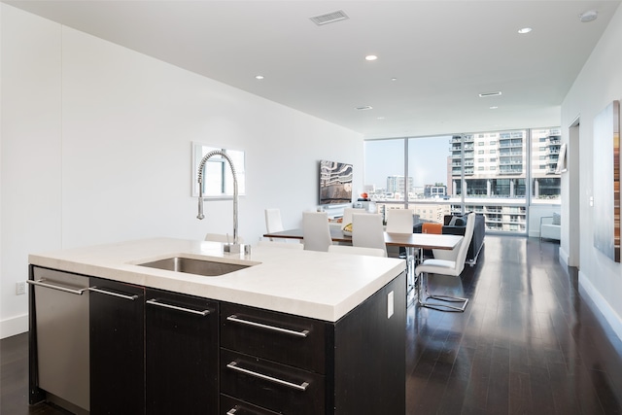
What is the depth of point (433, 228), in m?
6.223
